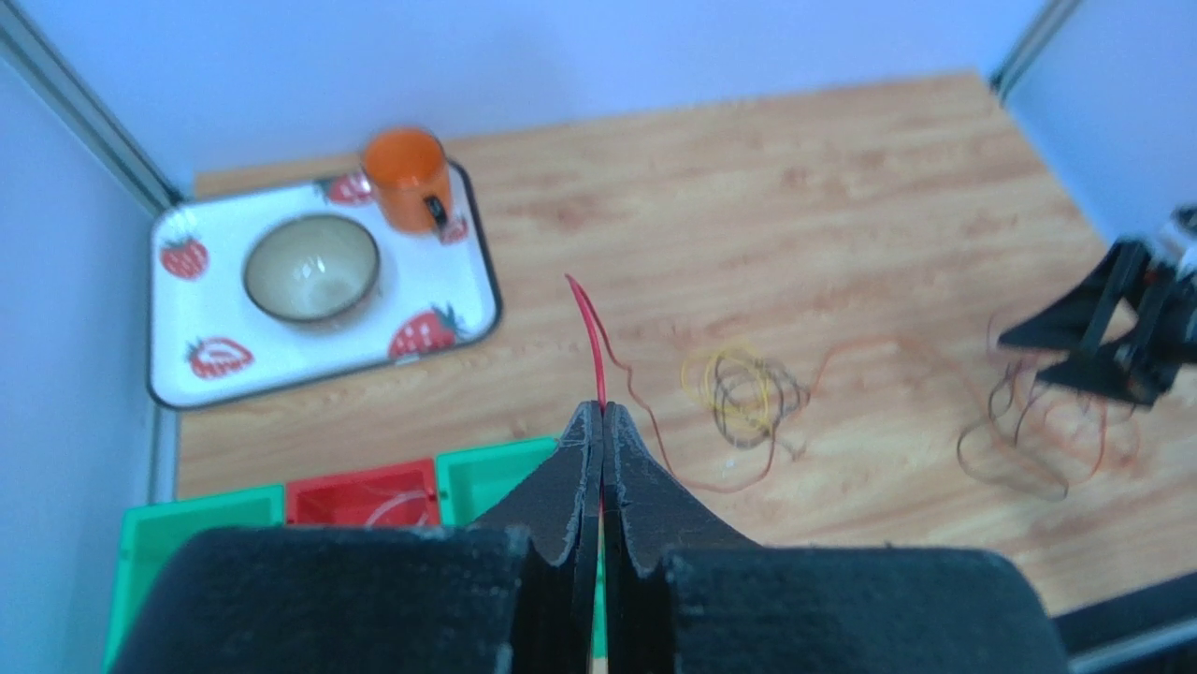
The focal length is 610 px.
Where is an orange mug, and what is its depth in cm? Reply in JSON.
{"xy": [405, 165], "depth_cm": 68.1}
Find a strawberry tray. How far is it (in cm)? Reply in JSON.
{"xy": [230, 354], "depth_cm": 62.0}
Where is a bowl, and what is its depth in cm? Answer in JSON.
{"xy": [313, 260], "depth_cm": 63.7}
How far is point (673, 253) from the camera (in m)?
0.721
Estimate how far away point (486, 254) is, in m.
0.692
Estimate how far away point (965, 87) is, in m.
0.893
